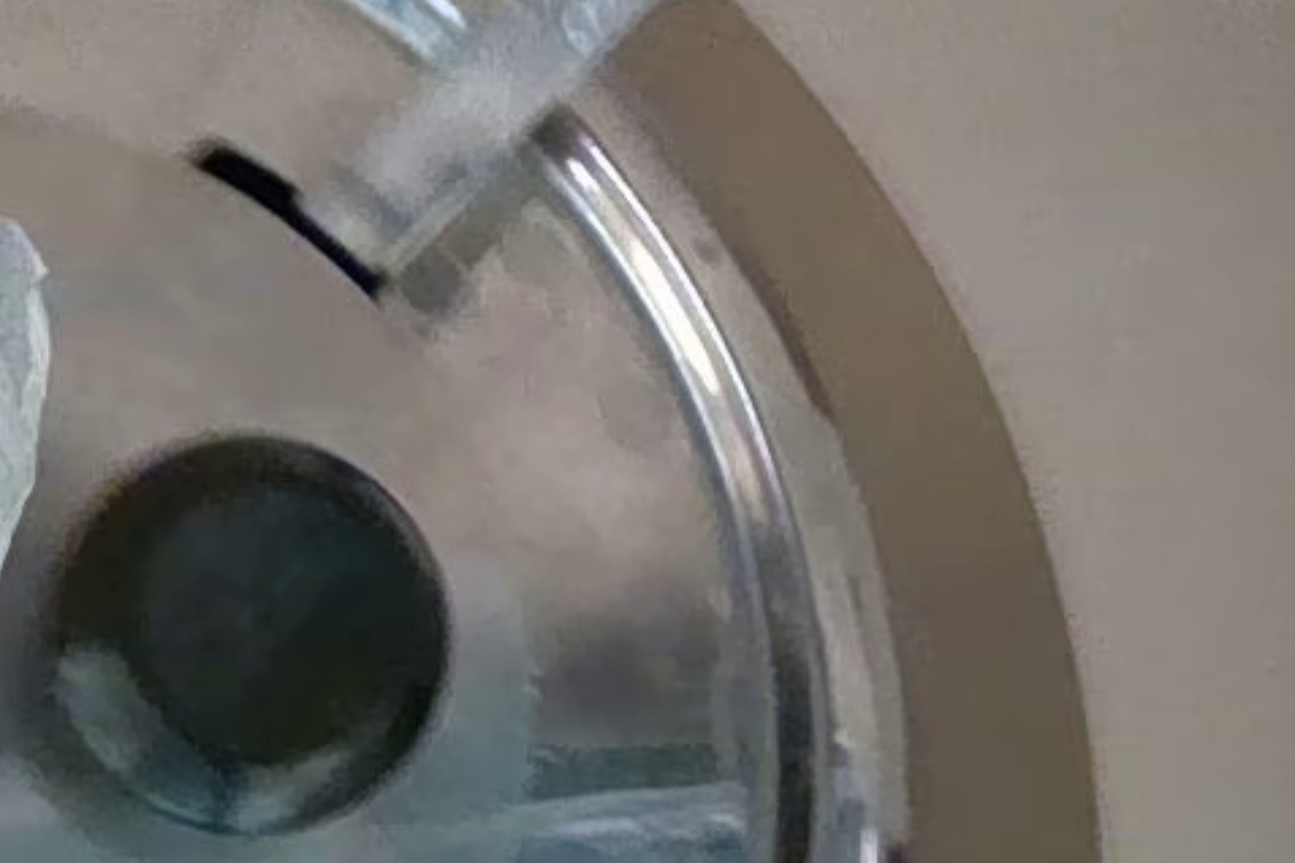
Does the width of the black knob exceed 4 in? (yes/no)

No

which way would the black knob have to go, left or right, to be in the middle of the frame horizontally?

right

